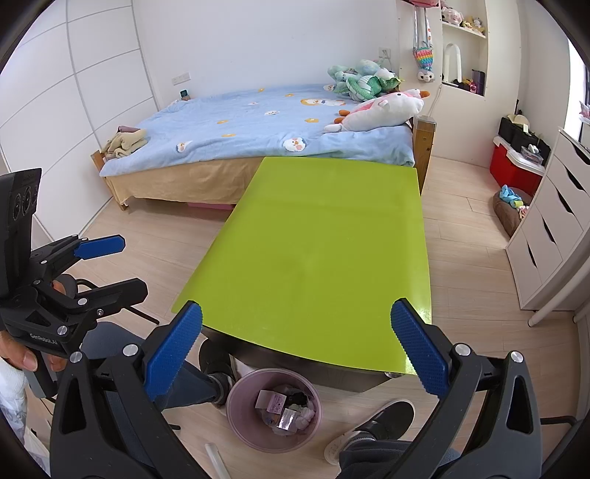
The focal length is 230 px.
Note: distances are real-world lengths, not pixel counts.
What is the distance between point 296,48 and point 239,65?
1.699 feet

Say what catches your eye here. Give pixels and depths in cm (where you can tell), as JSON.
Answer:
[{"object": "green table", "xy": [325, 251], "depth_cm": 44.0}, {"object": "pale tube", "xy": [216, 457]}, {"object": "translucent pink waste bin", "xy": [266, 441]}]

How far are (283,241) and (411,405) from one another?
59.0 cm

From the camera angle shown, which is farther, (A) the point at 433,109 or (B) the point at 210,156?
(A) the point at 433,109

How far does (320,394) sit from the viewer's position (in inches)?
21.89

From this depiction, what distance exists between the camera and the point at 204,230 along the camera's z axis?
1127 millimetres

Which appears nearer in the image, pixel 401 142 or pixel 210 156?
pixel 401 142

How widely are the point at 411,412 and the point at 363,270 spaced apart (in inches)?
18.92

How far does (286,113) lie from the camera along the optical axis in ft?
3.470

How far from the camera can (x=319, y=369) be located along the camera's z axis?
34.9 centimetres

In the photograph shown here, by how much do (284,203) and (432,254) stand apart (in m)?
0.695

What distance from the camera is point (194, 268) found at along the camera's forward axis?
0.959 metres

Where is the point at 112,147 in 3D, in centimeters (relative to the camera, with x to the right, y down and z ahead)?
(-119.0, -59.6, 103.1)

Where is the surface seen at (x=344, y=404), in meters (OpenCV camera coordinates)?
(0.144, 0.487, 0.523)

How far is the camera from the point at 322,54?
4.161ft

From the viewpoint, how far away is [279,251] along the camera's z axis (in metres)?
0.452

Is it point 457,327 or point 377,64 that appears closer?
point 457,327

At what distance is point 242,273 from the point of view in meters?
0.425
